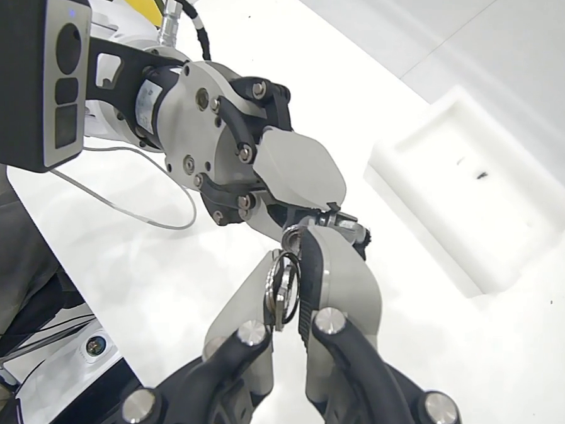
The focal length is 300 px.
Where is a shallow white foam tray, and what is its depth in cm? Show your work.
Location: (472, 193)
Opposite edges: (411, 128), (532, 260)
Size in pixels = sqrt((532 - 411)**2 + (260 - 128)**2) = 179 px
Actual size ~ 24.8 cm
Distance = focal length * actual size / size in pixels = 300 * 24.8 / 179 = 41.6 cm
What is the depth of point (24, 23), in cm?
9.3
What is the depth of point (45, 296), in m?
0.614
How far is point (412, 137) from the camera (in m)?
0.426
